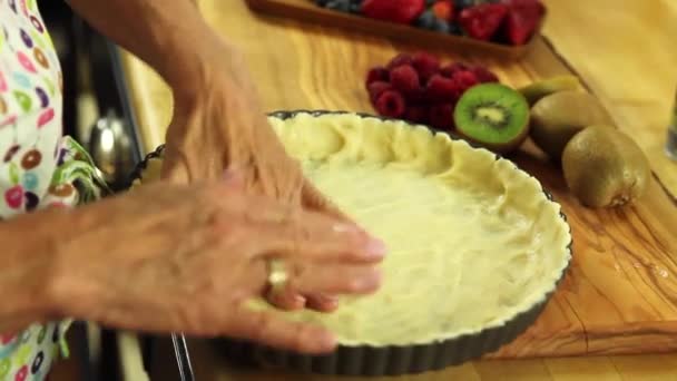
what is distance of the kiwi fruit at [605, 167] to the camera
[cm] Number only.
88.7
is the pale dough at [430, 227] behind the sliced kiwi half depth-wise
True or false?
false
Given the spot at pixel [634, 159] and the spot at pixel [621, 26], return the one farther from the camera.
spot at pixel [621, 26]
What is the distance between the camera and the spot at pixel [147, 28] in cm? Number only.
77.5
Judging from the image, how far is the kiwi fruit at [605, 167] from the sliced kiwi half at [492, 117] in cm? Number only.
9.4
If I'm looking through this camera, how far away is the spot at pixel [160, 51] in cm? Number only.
77.1
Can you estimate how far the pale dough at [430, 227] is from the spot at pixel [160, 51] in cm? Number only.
18.3
